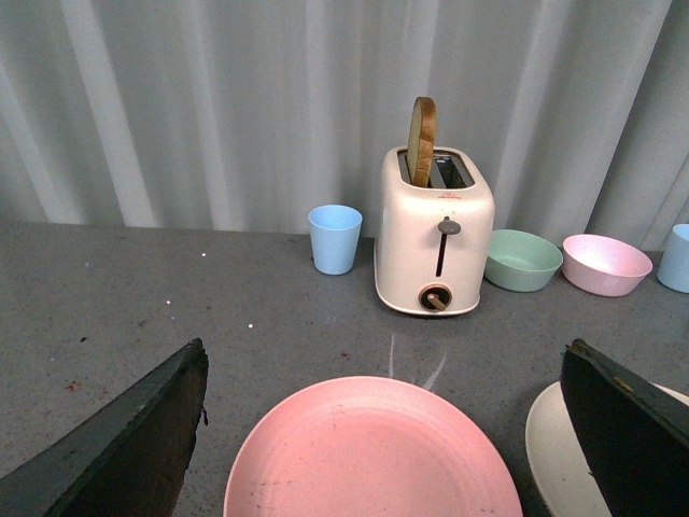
How far off is the counter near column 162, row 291 from whoever took this picture?
(1) 59 centimeters
(2) 34 centimeters
(1)
How far off is the toaster from whoever took this picture?
(1) 48 centimeters
(2) 34 centimeters
(3) 24 centimeters
(4) 17 centimeters
(1)
How far off is the pink plate from whoever took this picture?
(1) 39 centimeters
(2) 80 centimeters
(1)
Planning a pinch grasp: is the toaster narrower than the 8.8 centimeters finger gap?
(1) Yes
(2) No
(2)
